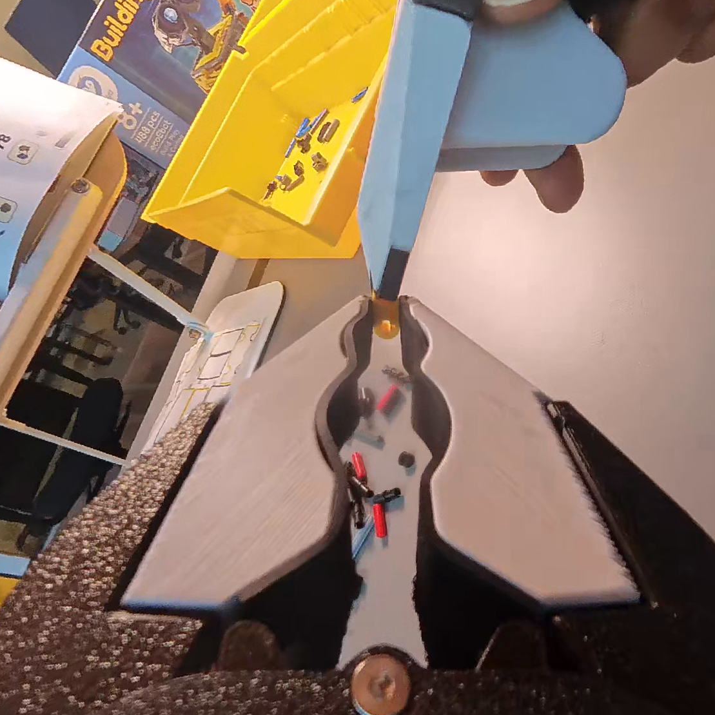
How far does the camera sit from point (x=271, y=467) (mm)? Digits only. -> 84
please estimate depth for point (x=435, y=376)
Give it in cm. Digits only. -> 10.3
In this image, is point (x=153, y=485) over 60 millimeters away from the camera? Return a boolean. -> True
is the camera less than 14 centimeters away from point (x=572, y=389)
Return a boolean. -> False
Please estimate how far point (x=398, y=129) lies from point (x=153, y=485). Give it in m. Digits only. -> 0.090
